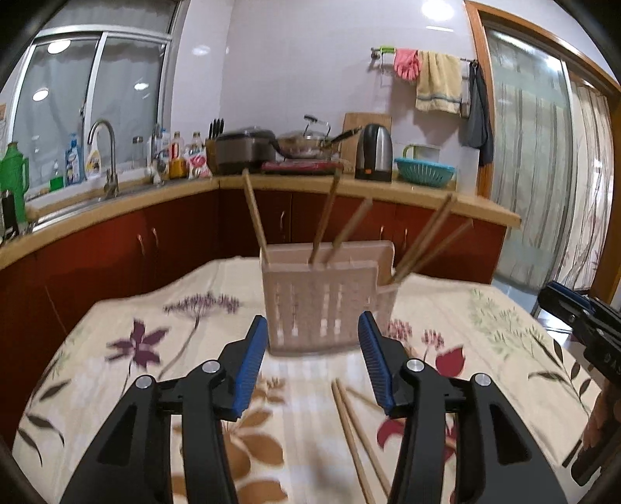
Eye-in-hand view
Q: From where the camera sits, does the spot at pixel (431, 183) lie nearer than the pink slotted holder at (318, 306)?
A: no
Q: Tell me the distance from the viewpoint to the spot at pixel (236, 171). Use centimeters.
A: around 102.6 cm
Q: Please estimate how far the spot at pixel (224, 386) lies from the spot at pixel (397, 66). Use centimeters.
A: around 128.5 cm
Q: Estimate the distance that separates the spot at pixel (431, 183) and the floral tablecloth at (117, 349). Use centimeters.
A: around 111.4 cm
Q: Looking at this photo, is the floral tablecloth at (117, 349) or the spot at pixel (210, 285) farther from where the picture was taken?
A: the spot at pixel (210, 285)
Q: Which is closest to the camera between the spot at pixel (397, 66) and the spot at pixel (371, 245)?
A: the spot at pixel (371, 245)
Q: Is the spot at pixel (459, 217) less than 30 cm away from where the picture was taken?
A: no
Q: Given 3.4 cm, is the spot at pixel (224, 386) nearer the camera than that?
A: no
